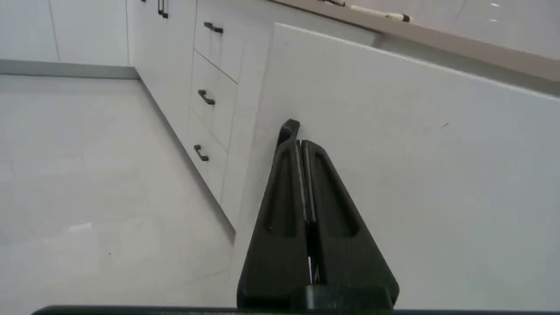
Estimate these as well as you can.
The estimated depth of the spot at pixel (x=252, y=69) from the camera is 72.8 centimetres.
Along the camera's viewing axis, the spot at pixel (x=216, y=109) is 96.5 centimetres out.
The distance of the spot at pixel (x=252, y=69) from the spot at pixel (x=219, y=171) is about 41.2 centimetres.
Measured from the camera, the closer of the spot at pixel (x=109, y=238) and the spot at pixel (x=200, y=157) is the spot at pixel (x=109, y=238).
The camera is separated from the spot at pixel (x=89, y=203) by 106.6 centimetres.
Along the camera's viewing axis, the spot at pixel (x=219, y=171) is 100.1 centimetres out.
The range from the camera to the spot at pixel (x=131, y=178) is 124.8 centimetres.
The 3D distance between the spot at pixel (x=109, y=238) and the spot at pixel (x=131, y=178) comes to 35.8 centimetres.
